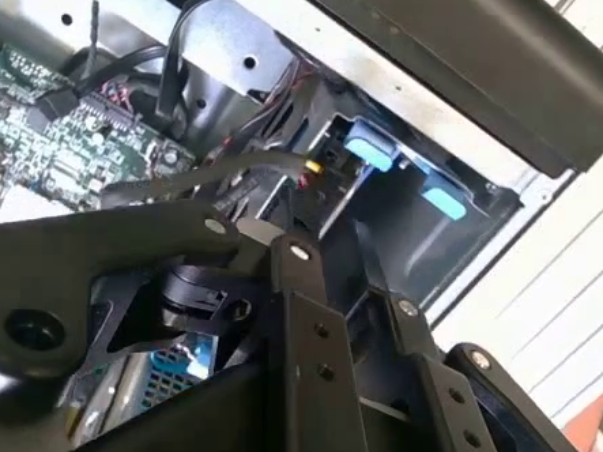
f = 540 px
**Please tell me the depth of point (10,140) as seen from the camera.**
12.2 inches

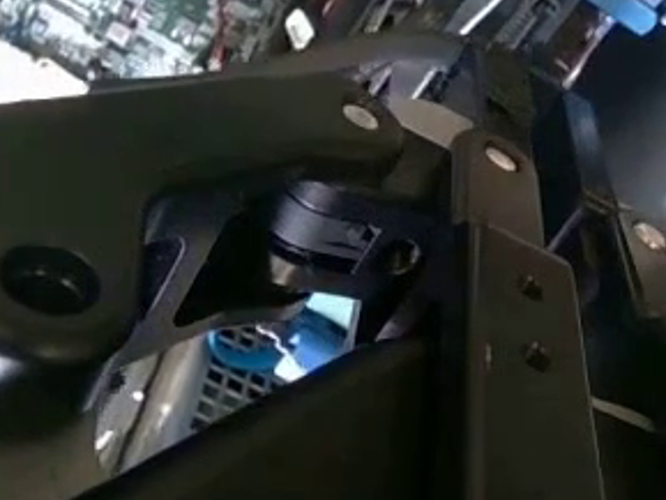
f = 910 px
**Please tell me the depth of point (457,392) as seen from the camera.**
3.1 inches

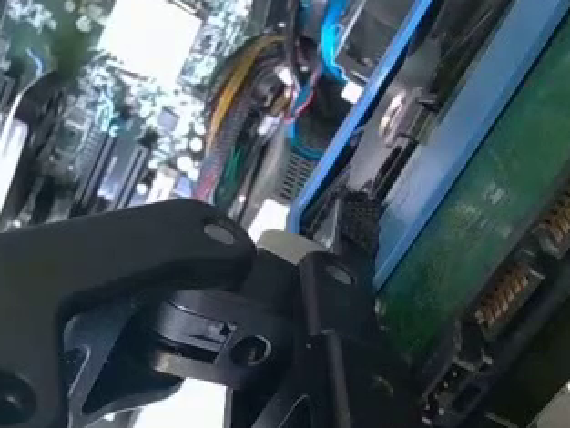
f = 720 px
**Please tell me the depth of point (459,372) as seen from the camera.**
4.1 inches

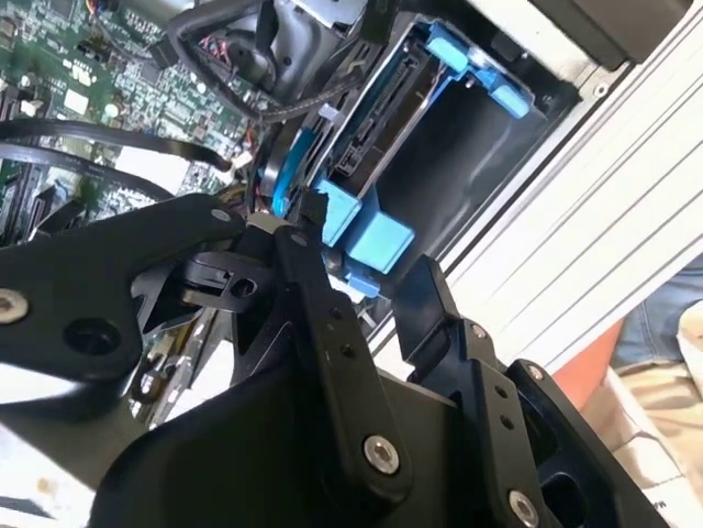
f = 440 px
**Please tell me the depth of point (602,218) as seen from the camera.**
14.8 inches

